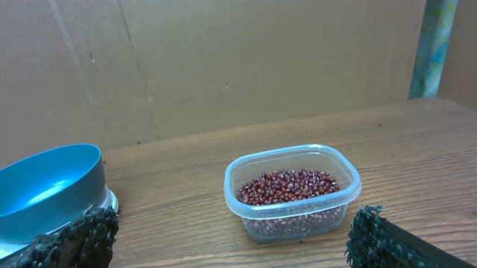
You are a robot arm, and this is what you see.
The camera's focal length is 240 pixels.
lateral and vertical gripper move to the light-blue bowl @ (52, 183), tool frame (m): left 0.308 / down 0.171
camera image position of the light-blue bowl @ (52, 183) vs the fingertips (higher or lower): higher
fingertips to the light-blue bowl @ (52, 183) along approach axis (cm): 25.4
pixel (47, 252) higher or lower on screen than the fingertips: lower
